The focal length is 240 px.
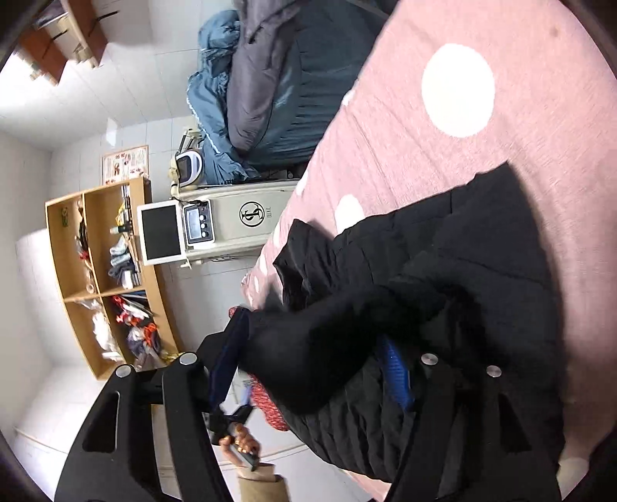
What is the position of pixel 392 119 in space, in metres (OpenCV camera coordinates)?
(0.068, -0.108, 0.162)

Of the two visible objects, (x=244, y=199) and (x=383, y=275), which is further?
(x=244, y=199)

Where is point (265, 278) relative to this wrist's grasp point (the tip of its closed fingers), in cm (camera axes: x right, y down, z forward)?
(-13.1, 4.1, 57.0)

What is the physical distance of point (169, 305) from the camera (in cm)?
153.5

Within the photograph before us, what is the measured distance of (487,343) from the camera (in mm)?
95

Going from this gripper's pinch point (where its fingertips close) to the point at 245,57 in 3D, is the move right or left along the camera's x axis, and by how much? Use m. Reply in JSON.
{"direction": "left", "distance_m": 0.178}

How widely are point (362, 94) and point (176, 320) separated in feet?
6.33

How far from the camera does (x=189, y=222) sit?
1202 mm

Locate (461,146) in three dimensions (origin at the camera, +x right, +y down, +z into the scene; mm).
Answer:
(94, -65, 114)

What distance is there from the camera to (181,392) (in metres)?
0.06

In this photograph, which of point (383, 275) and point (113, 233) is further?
point (113, 233)

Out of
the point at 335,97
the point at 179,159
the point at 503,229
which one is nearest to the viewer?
the point at 503,229

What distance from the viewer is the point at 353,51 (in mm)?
440

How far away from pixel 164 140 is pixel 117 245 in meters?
1.45

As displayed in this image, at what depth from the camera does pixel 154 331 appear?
139.9 centimetres

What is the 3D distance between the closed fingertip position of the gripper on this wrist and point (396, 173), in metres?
0.13

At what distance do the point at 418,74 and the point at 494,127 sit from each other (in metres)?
0.07

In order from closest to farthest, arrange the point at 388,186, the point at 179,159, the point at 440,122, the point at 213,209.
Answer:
the point at 440,122 → the point at 388,186 → the point at 213,209 → the point at 179,159

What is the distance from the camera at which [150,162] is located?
2.01 meters

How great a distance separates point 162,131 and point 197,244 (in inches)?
73.56

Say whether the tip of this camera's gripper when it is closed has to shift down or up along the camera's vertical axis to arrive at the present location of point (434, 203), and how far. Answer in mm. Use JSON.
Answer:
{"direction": "up", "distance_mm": 68}

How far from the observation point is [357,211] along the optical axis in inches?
9.31

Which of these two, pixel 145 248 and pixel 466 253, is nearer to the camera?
pixel 466 253

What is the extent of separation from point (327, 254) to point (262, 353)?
0.20 meters

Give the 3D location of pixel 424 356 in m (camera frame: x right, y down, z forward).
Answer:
(0.046, 0.041, 0.079)

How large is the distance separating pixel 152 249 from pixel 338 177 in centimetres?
136.5

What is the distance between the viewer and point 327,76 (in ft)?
1.82
